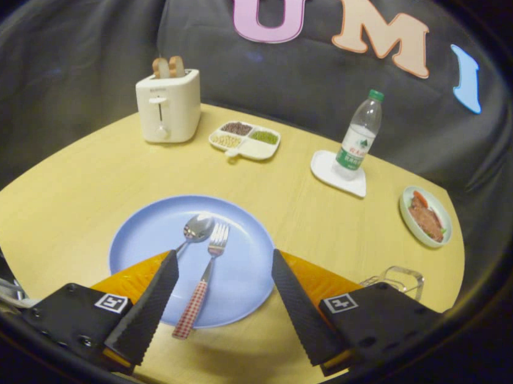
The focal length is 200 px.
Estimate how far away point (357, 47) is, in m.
0.37
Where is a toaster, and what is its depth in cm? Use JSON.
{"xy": [169, 106], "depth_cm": 37.9}
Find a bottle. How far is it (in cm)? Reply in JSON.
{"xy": [357, 137], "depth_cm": 33.5}
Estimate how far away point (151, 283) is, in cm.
8.8
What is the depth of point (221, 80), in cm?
65.4
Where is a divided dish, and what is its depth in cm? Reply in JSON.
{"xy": [244, 140], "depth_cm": 46.6}
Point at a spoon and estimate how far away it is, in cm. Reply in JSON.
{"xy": [195, 230], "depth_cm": 26.6}
